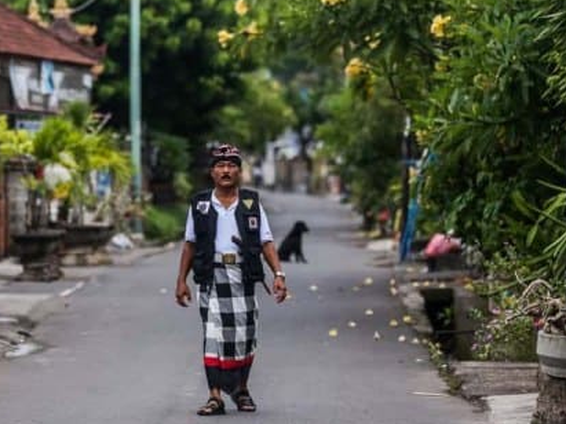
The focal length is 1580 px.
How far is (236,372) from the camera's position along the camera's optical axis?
40.1 ft

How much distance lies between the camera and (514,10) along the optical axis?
1666cm

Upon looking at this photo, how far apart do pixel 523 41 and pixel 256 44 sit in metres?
9.25

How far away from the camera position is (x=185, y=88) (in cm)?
5003

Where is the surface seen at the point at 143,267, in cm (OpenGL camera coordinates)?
(-294, -118, -3335)

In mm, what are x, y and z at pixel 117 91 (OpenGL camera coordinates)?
(-5104, 3723, -48668)

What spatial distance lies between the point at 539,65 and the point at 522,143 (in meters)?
1.74

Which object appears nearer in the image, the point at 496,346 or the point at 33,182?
the point at 496,346

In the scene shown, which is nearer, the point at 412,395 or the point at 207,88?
the point at 412,395

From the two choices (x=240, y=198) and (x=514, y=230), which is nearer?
(x=240, y=198)

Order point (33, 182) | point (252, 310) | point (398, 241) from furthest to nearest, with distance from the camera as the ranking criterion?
point (398, 241) > point (33, 182) > point (252, 310)

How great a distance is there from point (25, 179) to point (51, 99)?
6545mm

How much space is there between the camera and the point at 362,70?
23729 mm

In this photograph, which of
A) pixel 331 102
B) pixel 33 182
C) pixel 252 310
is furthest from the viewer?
pixel 331 102

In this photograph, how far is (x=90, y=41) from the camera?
43661 mm

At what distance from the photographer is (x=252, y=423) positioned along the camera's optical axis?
38.6ft

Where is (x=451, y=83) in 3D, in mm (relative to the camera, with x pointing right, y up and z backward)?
(1841, 1412, -17405)

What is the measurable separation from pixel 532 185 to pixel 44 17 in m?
31.0

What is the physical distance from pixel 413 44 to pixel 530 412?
9.97m

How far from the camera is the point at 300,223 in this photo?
117ft

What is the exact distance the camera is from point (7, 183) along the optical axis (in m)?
32.3

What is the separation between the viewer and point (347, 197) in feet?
197

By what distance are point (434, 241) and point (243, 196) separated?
16.9 meters
